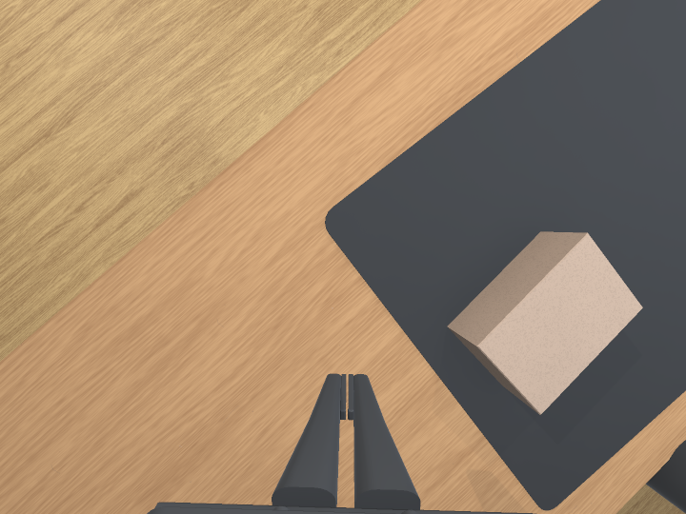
- Which one is farther, camera-wise: point (656, 205) or the box at pixel (546, 316)? Reply in plain English.
- Point (656, 205) lies farther out.
- How much further away from here is point (76, 112) than point (530, 369)? Answer in centimetres. A rough figure will do. Reply in plain English.
- By about 63 cm.
- Report the point-to-point distance between point (656, 205) and point (41, 287). Answer in centimetres. A rough figure will do. Reply in plain English.
- Best guess: 134 cm.
- i need the depth for point (234, 253)
Answer in centimetres. A rough figure will do. Reply in plain English.
- Close to 22 cm.
- At what distance from the camera does point (36, 374) appear? Answer in centimetres. A rough figure will do. Reply in plain English.
- Roughly 21 cm from the viewpoint.
